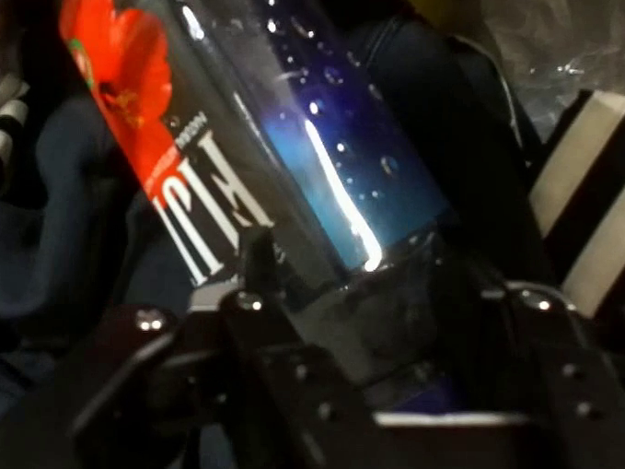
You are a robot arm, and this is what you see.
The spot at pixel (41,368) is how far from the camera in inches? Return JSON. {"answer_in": 8}
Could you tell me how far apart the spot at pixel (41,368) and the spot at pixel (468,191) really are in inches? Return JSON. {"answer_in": 6}
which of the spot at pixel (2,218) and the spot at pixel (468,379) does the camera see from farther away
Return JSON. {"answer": "spot at pixel (2,218)"}
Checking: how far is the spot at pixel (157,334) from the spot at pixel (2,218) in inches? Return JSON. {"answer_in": 5}
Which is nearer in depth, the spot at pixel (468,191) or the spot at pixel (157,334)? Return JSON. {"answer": "spot at pixel (157,334)"}
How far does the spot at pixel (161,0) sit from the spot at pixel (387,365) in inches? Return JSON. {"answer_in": 4}
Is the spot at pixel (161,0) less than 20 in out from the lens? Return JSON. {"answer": true}
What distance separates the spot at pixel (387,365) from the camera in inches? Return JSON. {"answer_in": 7}
